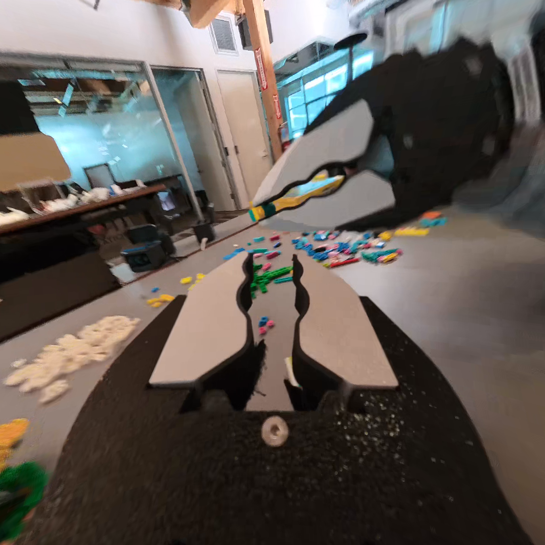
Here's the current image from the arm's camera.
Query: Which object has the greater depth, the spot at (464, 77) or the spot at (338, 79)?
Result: spot at (338, 79)
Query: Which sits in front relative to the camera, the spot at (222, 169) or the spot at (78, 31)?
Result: spot at (78, 31)
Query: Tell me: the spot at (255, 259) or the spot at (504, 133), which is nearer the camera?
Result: spot at (504, 133)
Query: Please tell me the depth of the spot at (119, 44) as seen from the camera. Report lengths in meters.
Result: 3.00
